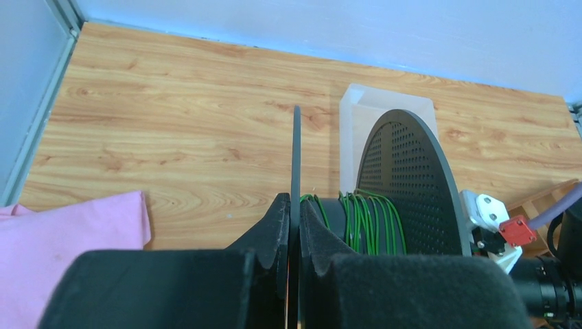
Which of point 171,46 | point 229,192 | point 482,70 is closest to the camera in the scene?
point 229,192

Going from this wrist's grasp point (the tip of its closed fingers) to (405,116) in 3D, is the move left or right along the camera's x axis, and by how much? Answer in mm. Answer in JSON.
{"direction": "right", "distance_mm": 61}

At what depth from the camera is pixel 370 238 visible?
157mm

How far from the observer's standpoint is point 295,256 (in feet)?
0.337

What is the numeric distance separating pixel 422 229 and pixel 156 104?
1.615 feet

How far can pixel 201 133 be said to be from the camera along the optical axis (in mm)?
501

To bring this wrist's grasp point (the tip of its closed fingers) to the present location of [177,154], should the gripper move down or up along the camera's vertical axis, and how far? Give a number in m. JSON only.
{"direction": "up", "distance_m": 0.039}

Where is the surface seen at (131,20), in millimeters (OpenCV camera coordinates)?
(-314, -279, 557)

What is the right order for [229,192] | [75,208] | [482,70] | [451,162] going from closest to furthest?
[75,208] → [229,192] → [451,162] → [482,70]

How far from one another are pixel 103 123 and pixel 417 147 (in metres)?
0.495

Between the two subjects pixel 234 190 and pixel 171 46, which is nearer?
pixel 234 190

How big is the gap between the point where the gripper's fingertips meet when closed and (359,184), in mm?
103

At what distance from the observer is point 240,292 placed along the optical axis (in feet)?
0.109

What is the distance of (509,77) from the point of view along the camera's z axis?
0.695 meters

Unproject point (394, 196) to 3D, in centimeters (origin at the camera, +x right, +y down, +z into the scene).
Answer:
(5.6, 1.7, 16.9)

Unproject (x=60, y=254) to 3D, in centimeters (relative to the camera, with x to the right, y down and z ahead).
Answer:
(-28.7, 10.6, 35.6)

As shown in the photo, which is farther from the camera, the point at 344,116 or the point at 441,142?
the point at 441,142

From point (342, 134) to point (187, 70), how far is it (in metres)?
0.309

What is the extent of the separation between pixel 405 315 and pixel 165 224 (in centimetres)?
45.7

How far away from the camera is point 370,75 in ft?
2.096

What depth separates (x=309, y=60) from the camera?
618 millimetres

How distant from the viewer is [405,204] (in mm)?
154

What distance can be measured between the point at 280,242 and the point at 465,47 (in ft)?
2.279

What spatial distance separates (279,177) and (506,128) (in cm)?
54.4

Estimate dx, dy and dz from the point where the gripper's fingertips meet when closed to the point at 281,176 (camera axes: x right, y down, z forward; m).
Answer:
(-0.024, -0.003, 0.354)

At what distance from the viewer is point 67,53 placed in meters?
0.518

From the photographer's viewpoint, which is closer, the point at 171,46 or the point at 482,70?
the point at 171,46
